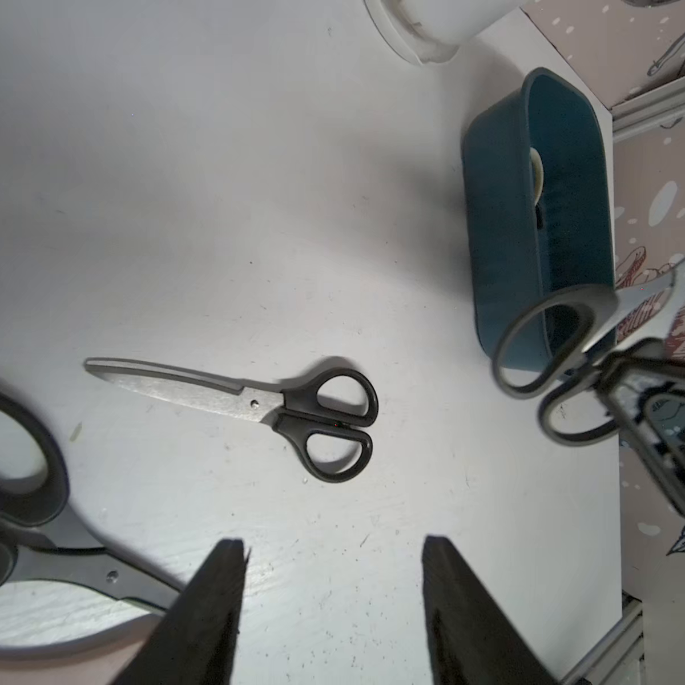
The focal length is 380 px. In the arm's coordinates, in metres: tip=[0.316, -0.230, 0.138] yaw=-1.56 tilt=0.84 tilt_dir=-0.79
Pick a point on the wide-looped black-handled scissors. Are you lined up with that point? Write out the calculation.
Wide-looped black-handled scissors: at (28, 536)
Going straight down, the gripper lands at: (178, 459)
Gap right in the picture: about -0.058 m
Gap up in the picture: about -0.020 m
Picture right, in the arm's axes = (cos(yaw), sin(yaw)) = (cos(-1.56), sin(-1.56)) = (0.011, -1.000)
Picture up, in the arm's axes = (-sin(yaw), cos(yaw)) = (1.000, 0.011)
Move = gap right * picture right + gap up * picture up = -0.058 * (0.011, -1.000) + (-0.020) * (1.000, 0.011) = (-0.021, 0.058) m
New position = tip + move = (0.316, -0.230) + (-0.021, 0.058) = (0.295, -0.172) m
Distance to move = sqrt((-0.021)^2 + 0.058^2) = 0.062 m
Lined up (within 0.02 m)? 0.062 >= 0.02, so no
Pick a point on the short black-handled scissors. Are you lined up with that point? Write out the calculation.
Short black-handled scissors: at (290, 410)
Going straight down, the gripper lands at: (178, 459)
Gap right in the picture: about 0.061 m
Gap up in the picture: about 0.019 m
Picture right, in the arm's axes = (cos(yaw), sin(yaw)) = (cos(-1.56), sin(-1.56)) = (0.011, -1.000)
Picture up, in the arm's axes = (-sin(yaw), cos(yaw)) = (1.000, 0.011)
Move = gap right * picture right + gap up * picture up = 0.061 * (0.011, -1.000) + 0.019 * (1.000, 0.011) = (0.020, -0.061) m
New position = tip + move = (0.316, -0.230) + (0.020, -0.061) = (0.336, -0.291) m
Distance to move = sqrt(0.020^2 + (-0.061)^2) = 0.064 m
Lined up (within 0.02 m)? 0.064 >= 0.02, so no
